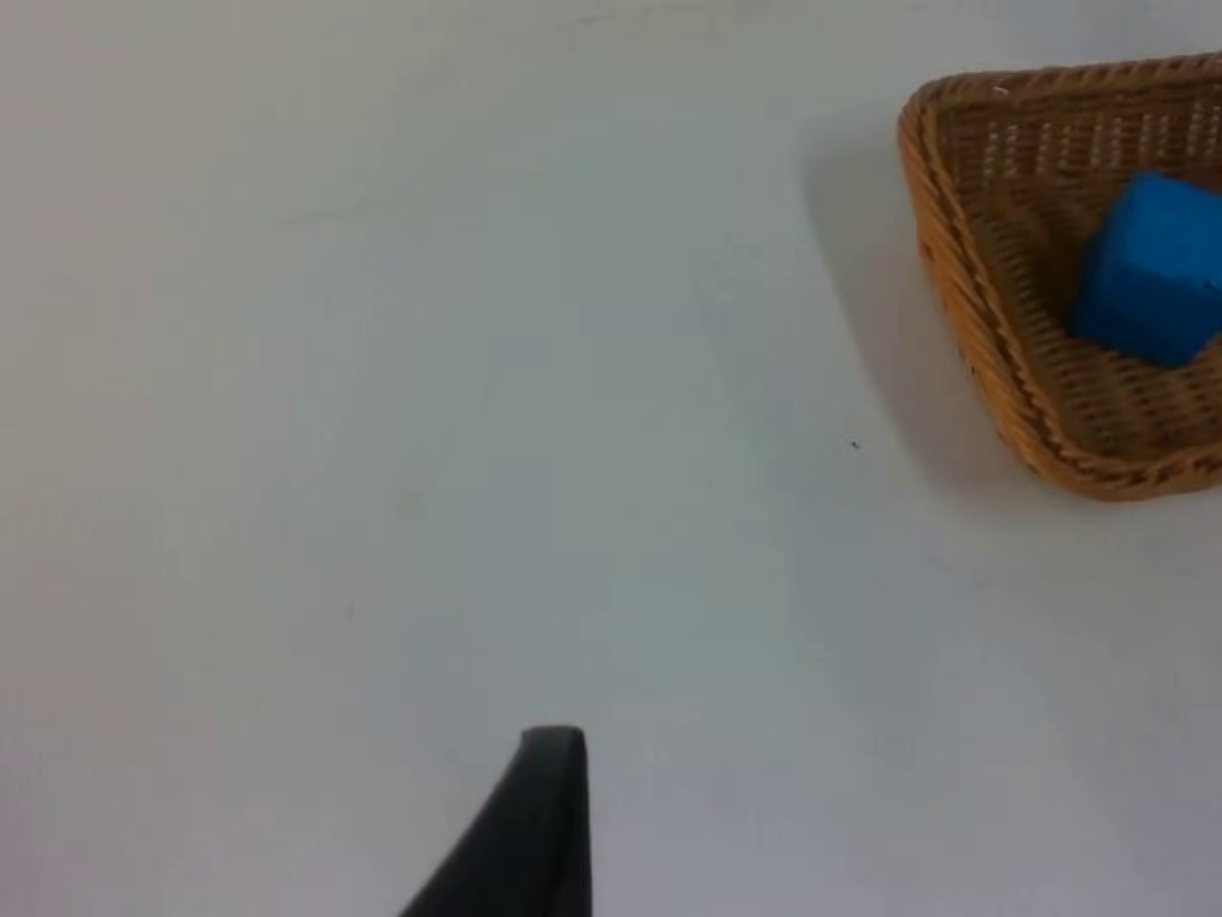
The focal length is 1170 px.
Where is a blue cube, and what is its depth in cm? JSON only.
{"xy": [1152, 285], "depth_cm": 46.1}
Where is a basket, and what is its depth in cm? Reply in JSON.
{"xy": [1020, 161], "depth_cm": 52.6}
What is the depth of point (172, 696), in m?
0.413
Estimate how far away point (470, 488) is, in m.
0.461
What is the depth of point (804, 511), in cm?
47.0
